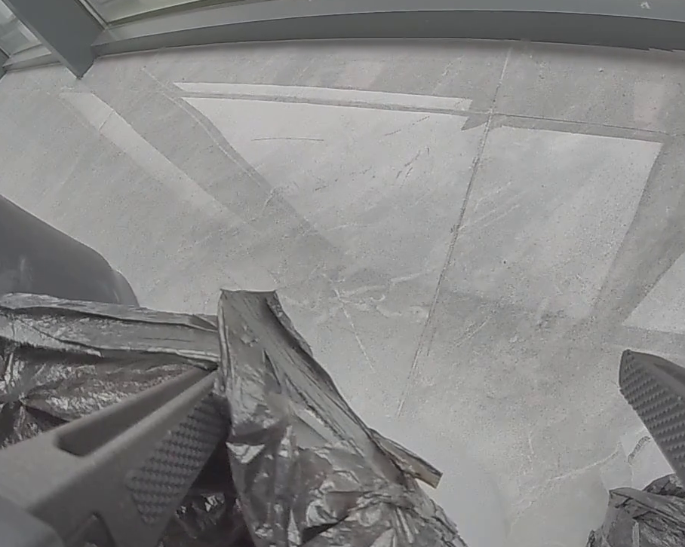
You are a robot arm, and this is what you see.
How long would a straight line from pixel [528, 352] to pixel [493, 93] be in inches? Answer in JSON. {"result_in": 11.1}
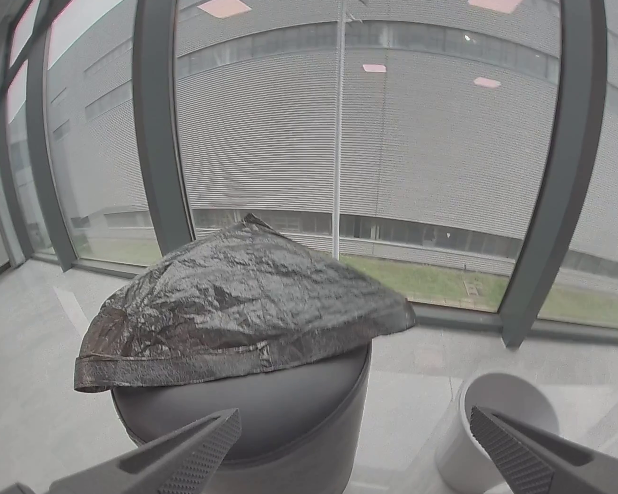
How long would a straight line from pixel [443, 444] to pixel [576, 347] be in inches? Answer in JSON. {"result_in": 35.0}
